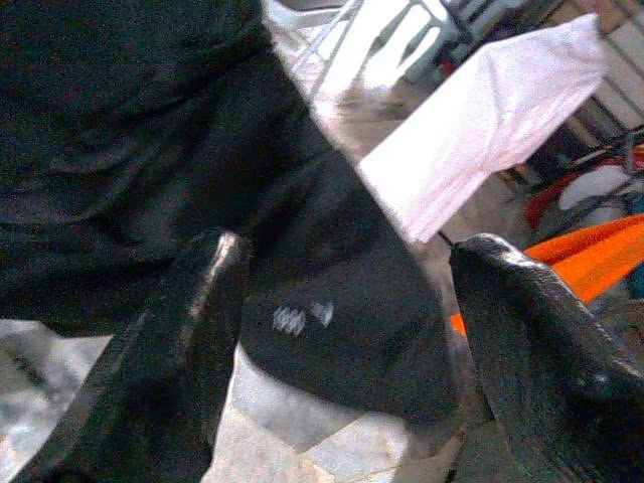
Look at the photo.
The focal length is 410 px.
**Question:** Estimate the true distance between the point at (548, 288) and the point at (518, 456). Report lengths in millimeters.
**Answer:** 32mm

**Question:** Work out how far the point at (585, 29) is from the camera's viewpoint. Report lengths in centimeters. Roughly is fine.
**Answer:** 64cm

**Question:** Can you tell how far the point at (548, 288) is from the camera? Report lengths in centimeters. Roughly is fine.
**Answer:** 7cm

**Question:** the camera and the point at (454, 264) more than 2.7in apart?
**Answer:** Yes

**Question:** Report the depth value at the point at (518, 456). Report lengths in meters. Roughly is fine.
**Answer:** 0.07m

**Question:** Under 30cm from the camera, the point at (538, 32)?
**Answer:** No

